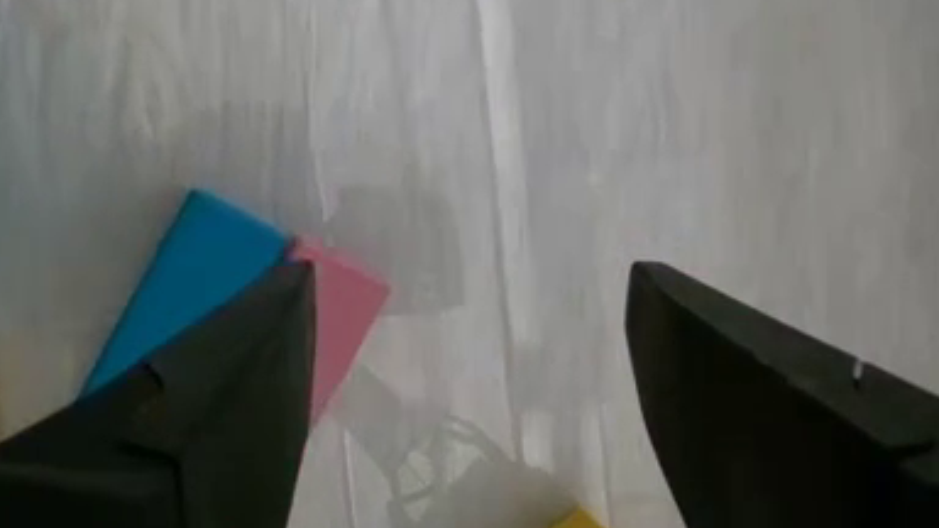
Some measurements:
[request] After rotating the photo 90 degrees clockwise, is the blue block @ x=182, y=287 higher or lower than the pink block @ x=336, y=306?
[reply] higher
[request] From the viewpoint of someone standing in front of the camera but facing toward the lens, on which side, left or right, does the pink block @ x=336, y=306 sit relative to the blue block @ x=182, y=287?
[reply] left
